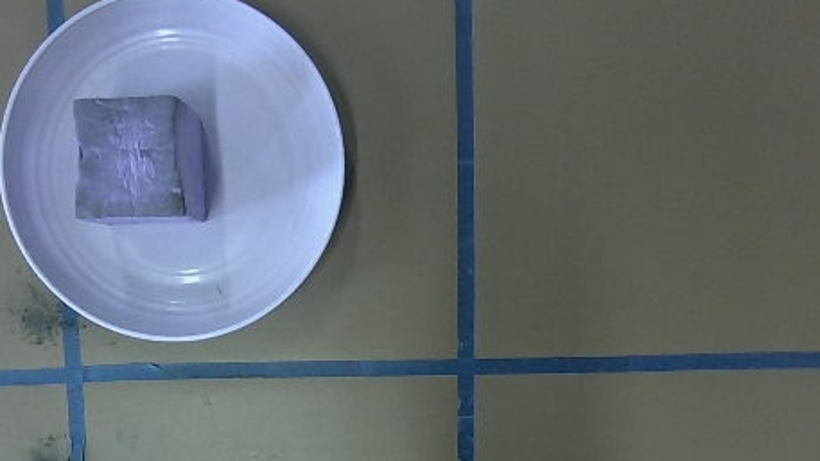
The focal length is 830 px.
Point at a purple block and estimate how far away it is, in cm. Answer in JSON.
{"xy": [133, 156], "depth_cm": 43.5}
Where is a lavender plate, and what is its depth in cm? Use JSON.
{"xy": [273, 200], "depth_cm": 49.4}
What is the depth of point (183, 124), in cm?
45.1
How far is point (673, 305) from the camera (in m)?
0.49
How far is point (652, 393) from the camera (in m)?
0.50
